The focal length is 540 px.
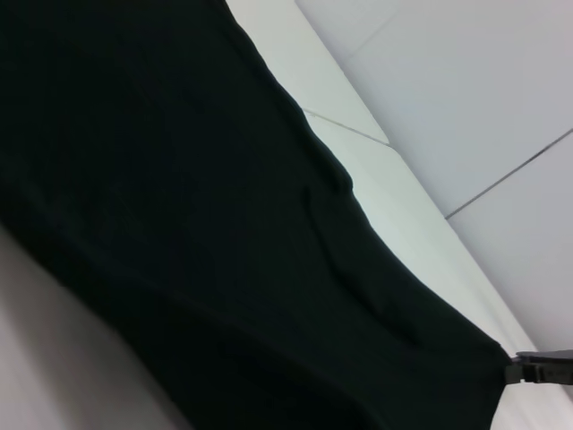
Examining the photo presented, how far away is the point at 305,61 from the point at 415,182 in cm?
29.4

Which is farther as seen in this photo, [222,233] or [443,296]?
[443,296]

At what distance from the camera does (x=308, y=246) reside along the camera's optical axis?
1.508ft

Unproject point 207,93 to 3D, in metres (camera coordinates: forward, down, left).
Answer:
(0.496, -0.113, 0.066)

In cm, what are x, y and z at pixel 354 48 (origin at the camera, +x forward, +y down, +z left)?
(109.3, -33.9, -14.9)

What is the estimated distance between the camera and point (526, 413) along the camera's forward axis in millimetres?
652

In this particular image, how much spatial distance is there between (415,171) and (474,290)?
28.4 cm

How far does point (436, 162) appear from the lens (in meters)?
1.008

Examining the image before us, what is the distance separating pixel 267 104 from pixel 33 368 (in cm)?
41.6

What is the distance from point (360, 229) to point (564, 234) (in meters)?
0.510

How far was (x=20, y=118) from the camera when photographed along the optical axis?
31.2cm

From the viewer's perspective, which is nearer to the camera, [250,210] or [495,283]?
[250,210]

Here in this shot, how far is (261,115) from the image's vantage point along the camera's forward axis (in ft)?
1.836

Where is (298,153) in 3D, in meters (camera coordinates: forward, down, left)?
(0.567, -0.068, -0.019)

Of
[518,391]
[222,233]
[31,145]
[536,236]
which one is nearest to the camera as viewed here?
[31,145]

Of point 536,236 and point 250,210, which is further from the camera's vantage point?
point 536,236

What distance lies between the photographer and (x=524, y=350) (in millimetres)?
822

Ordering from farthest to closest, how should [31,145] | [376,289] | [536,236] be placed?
[536,236] → [376,289] → [31,145]

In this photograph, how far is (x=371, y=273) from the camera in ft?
1.656

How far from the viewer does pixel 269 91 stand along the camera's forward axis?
0.607 meters

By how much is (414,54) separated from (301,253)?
28.17 inches

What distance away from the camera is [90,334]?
0.261m

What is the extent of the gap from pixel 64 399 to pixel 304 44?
866mm
